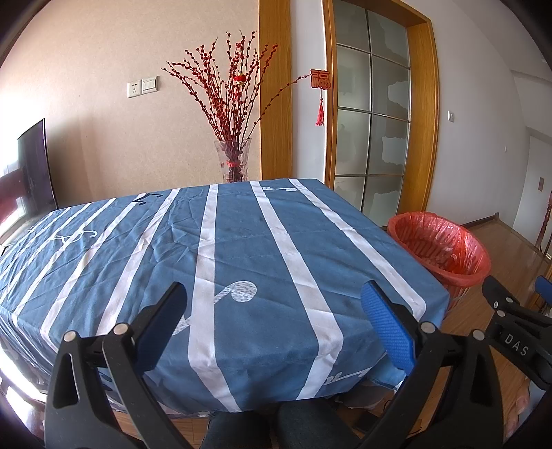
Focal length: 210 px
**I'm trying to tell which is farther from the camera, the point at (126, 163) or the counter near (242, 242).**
the point at (126, 163)

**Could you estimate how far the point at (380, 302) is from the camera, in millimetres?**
92 mm

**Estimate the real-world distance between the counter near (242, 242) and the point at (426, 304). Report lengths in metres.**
0.303 m

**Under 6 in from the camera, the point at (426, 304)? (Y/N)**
N

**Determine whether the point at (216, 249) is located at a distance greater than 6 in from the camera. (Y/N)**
Y

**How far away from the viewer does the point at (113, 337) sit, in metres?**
0.056 m

